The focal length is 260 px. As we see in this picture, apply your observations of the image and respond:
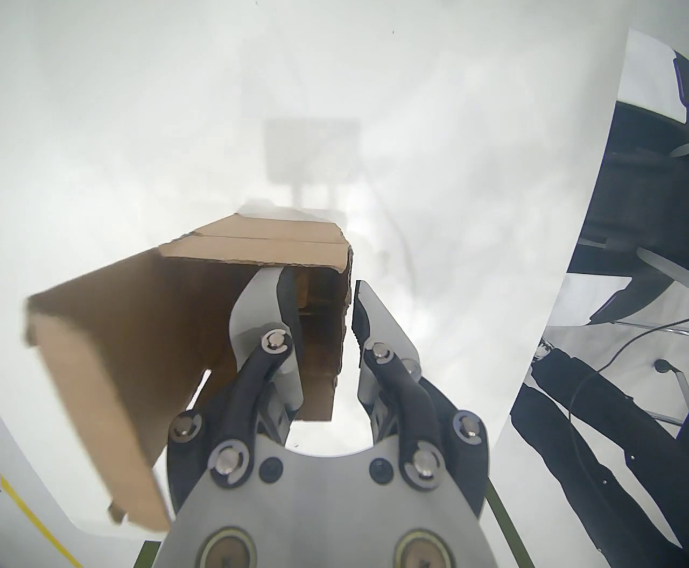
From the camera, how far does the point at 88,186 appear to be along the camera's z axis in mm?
176

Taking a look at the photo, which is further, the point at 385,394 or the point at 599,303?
the point at 599,303

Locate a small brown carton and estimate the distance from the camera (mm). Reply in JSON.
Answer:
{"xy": [135, 322], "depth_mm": 85}

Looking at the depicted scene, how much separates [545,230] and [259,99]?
0.254 metres

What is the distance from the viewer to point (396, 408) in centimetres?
7.1

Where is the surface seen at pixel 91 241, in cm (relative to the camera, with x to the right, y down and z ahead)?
(-18.5, -3.7, 19.1)

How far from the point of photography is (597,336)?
999 mm

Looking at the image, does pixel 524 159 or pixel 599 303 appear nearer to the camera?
pixel 524 159

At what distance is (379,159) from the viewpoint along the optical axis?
0.612ft

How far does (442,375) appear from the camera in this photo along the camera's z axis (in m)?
0.267

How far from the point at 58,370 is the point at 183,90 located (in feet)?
0.602

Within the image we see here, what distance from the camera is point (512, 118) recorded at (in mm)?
183

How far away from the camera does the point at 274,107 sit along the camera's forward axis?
0.556ft

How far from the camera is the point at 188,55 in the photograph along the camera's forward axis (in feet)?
0.505

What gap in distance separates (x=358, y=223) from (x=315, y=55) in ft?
0.374

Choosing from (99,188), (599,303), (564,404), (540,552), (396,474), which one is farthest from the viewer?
(540,552)

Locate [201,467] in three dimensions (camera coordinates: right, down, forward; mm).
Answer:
(-32, 44, 61)

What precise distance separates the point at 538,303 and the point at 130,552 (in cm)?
76.2
